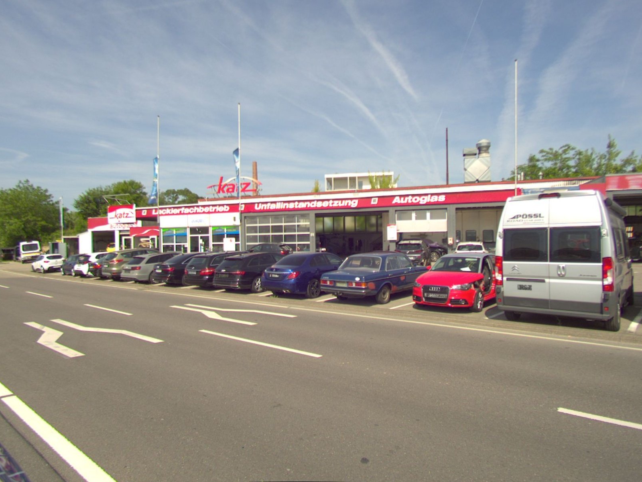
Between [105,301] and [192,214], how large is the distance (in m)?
20.5

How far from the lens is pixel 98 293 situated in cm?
1442

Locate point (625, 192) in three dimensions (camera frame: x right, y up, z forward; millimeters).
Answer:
(17269, 2678, 23670)

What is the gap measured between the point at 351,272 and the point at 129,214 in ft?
92.4

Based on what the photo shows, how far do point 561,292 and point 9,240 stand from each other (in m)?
78.0

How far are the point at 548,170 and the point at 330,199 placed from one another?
2568 centimetres

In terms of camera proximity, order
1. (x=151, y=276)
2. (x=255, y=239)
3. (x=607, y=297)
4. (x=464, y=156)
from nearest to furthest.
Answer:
(x=607, y=297), (x=151, y=276), (x=255, y=239), (x=464, y=156)

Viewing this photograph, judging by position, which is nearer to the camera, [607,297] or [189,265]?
[607,297]

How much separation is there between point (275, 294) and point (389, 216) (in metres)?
15.7

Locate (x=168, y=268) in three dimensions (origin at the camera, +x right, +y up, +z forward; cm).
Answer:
(-667, -119, 1718)

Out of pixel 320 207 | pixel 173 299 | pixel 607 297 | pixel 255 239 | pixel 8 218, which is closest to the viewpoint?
pixel 607 297

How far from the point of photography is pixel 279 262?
13555 mm

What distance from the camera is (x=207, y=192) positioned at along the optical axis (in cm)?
3800

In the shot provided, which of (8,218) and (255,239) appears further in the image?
(8,218)

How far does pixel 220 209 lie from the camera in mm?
30910

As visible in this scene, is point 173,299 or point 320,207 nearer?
point 173,299

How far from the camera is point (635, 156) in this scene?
39141 millimetres

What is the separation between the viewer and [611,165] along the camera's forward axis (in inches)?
1578

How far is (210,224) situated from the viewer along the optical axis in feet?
102

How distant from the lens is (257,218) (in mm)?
33373

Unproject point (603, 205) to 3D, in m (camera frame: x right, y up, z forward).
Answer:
(5.10, 0.63, 7.53)

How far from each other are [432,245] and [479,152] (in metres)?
14.7

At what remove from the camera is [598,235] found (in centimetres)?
754
